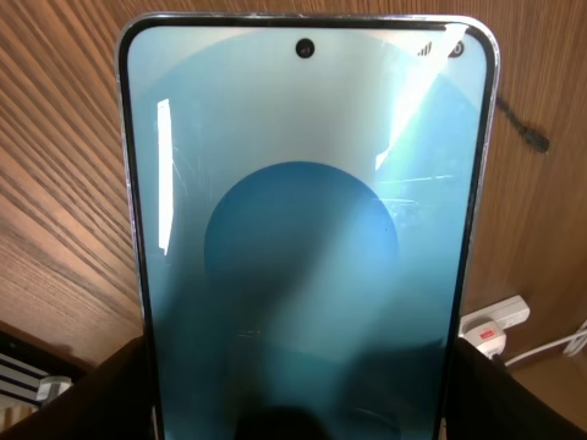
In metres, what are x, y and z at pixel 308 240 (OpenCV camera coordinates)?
(0.003, 0.004, 0.084)

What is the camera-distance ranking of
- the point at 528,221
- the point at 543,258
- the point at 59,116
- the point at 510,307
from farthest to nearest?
the point at 510,307 > the point at 543,258 > the point at 528,221 > the point at 59,116

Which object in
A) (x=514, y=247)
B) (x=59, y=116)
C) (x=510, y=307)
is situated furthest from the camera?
(x=510, y=307)

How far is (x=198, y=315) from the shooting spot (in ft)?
0.293

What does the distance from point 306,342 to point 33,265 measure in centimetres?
28.0

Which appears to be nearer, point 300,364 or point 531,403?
point 531,403

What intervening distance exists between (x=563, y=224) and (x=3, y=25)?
0.531m

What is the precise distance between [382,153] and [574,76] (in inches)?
12.19

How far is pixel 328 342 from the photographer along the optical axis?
0.297ft

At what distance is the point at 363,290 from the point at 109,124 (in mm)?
204

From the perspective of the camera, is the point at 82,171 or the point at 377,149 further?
the point at 82,171

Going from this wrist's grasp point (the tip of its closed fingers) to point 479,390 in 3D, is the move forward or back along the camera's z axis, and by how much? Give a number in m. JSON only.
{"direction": "back", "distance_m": 0.019}

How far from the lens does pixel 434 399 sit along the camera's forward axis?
0.092 metres

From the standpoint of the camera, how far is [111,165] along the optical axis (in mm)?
252

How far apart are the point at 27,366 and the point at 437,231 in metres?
0.404

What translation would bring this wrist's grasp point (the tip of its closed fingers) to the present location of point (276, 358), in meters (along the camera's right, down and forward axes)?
(-0.005, -0.002, -0.003)

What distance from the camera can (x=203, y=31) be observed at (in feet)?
0.241

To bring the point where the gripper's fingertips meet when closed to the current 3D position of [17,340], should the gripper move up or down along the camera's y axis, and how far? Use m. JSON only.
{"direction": "down", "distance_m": 0.070}

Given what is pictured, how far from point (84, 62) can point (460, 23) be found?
0.652 feet

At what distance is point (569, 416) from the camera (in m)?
0.789

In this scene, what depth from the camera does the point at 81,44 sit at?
0.200 meters

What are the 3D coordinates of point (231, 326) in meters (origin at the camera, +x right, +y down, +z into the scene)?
(-0.014, 0.024, 0.090)

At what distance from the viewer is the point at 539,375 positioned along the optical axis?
84.3cm

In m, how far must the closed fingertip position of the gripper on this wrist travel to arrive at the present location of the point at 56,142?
0.211

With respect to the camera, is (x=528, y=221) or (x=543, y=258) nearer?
(x=528, y=221)

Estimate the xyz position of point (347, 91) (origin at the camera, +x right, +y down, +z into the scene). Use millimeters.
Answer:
(10, -25, 76)

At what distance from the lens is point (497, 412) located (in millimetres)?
70
